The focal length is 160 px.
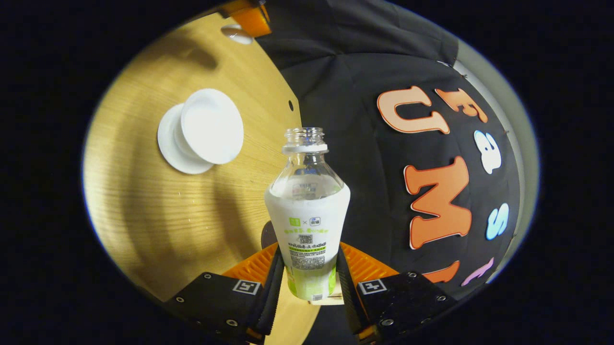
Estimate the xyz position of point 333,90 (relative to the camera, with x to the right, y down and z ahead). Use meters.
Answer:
(0.108, -0.411, 0.548)

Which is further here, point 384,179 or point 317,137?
point 384,179

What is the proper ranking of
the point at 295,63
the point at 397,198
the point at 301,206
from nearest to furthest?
the point at 301,206 → the point at 397,198 → the point at 295,63

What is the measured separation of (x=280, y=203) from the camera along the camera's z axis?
3.10 inches

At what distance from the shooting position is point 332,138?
55.1 centimetres

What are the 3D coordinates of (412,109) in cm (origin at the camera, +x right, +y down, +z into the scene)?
(41.7, -30.2, 45.4)

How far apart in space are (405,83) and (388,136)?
361mm

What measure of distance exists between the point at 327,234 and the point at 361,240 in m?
0.471

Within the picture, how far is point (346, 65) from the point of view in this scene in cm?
50.4

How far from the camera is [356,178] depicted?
505 mm

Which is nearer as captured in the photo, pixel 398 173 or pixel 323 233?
pixel 323 233

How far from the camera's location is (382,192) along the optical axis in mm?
466

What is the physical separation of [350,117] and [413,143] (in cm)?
25.9

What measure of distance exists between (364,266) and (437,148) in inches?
22.52

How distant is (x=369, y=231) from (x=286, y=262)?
44.6 cm

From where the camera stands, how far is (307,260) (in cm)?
9.3

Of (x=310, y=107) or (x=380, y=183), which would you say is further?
(x=310, y=107)

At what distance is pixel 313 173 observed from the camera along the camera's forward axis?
87 mm

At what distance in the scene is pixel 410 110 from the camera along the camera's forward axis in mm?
456

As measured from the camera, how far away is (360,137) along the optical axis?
1.682 ft

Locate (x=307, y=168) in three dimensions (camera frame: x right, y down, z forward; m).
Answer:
(0.000, -0.005, 0.088)

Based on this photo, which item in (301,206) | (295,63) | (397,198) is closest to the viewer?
(301,206)

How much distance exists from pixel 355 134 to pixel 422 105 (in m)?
0.358
